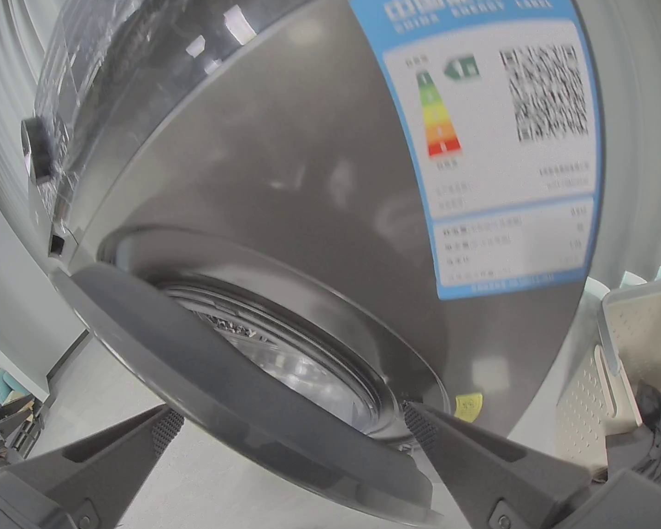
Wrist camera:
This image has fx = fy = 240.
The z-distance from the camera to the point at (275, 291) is 143 millimetres.
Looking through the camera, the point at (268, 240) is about 113 millimetres away.
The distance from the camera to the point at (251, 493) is 487 millimetres.
